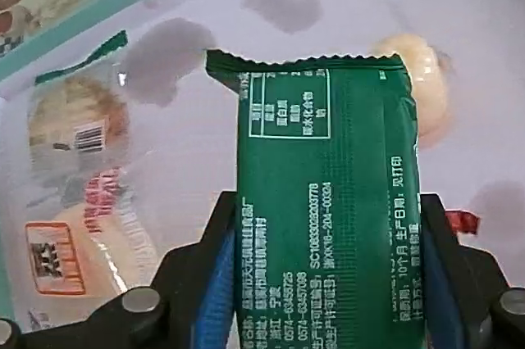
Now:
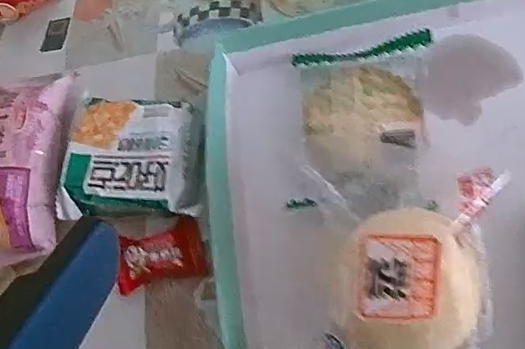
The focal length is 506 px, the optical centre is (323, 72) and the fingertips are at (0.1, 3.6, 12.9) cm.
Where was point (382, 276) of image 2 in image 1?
[42, 258]
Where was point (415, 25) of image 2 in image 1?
[120, 25]
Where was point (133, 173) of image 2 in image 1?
out of view
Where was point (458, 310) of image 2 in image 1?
[101, 284]
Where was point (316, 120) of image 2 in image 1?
[36, 132]
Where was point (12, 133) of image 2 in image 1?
out of view
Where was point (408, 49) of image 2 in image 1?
[118, 49]
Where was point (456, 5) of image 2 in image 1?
out of view
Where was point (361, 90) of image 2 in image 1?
[65, 100]
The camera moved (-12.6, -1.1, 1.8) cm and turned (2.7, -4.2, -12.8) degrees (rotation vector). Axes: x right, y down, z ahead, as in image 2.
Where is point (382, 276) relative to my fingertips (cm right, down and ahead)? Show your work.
Match in image 1: (42, 258)
Lens distortion: too large to triangulate
Depth by eye ≈ 14.8 cm
Right of the camera ≈ 1.9 cm
Down from the camera ≈ 6.4 cm
Offset = (right, down, depth) − fingertips = (1.9, 6.4, 14.8) − (0.1, 3.6, 12.9) = (1.8, 2.8, 1.9) cm
Would the fingertips close on that exact spot? no
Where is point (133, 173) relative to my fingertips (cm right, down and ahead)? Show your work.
Match in image 1: out of view, so can't triangulate
Depth by eye ≈ 20.8 cm
Right of the camera ≈ -8.4 cm
Down from the camera ≈ 4.4 cm
Offset = (right, down, depth) − fingertips = (-8.4, 4.4, 20.8) − (0.1, 3.6, 12.9) = (-8.5, 0.8, 7.9) cm
Would the fingertips close on that exact spot? no
